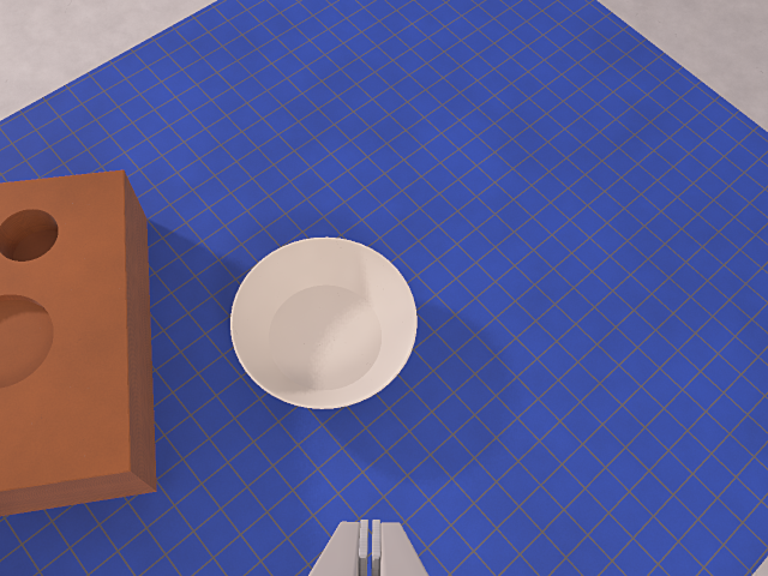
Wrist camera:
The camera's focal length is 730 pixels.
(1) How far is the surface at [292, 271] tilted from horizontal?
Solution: 53 deg
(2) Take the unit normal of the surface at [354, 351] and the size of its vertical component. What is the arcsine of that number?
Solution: 90 deg
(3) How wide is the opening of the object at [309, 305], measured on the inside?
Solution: 10.2 cm
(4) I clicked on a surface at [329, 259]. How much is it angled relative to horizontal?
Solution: 55 deg
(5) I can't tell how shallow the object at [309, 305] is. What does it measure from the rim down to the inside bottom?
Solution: 2.7 cm
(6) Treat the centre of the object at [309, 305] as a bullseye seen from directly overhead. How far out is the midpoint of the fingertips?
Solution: 14.8 cm
